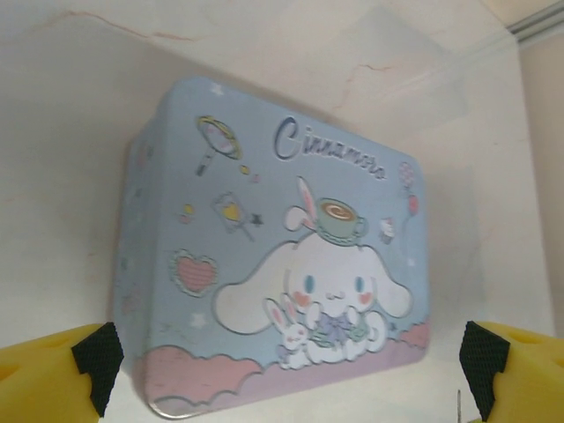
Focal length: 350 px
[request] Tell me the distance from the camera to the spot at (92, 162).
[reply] 7.1 in
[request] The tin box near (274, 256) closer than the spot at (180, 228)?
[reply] no
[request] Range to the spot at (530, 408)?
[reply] 2.7 in
